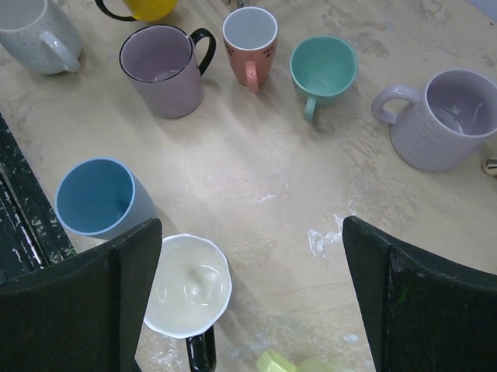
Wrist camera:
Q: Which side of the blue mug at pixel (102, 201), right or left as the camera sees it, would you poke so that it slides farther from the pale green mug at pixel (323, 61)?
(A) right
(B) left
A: (A) right
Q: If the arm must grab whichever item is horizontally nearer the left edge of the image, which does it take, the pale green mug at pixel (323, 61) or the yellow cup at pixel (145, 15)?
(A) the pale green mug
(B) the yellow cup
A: (B) the yellow cup
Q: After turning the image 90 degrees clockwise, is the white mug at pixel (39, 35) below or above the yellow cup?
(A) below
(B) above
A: (B) above
